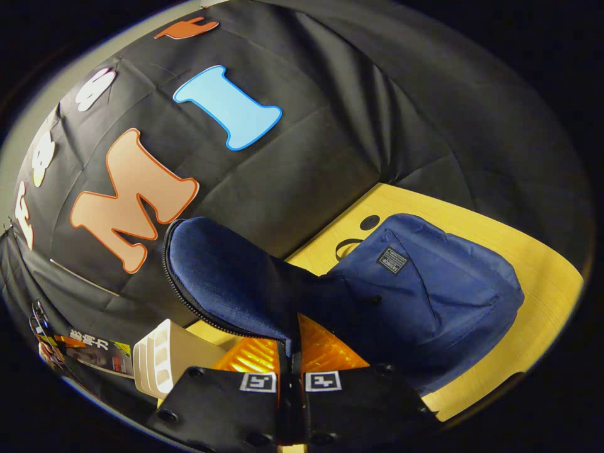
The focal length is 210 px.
Input: What's the additional depth of the surface at <387, 154> compared with the surface at <143, 119>? Roughly is fine. Say it as you would aloud.
Output: two hundred sixty-two millimetres
Input: Range to the surface at <357, 102>? Roughly is fine. Say it as you would aloud.
Output: five hundred fourteen millimetres
Input: Between the surface at <234, 333> and the surface at <141, 224>, which is at greater depth?
Output: the surface at <141, 224>
Input: Would the surface at <290, 142> be more than 1200 millimetres from the camera in this shot? Reply YES or NO.
Output: NO
Input: What's the depth of the surface at <131, 279> in this frame? Roughly is fine. Say it as you would aloud.
Output: four hundred eighty-one millimetres
Input: Measure the surface at <387, 154> to the surface at <234, 333>, straight line. Roughly is fine. Say it as you would aloud.
Output: seven hundred six millimetres
